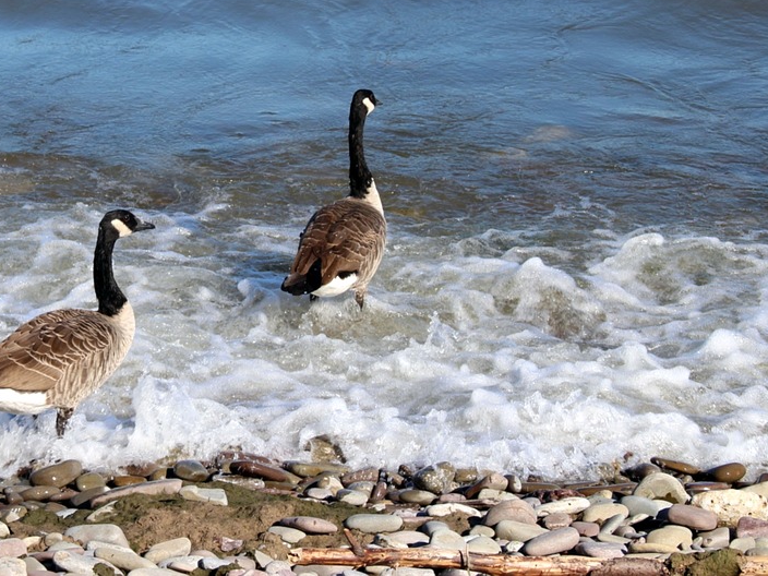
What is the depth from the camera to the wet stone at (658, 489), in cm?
1321.1
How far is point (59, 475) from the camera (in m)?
13.539
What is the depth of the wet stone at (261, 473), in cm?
1359.4
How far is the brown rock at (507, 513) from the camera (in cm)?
1258.6
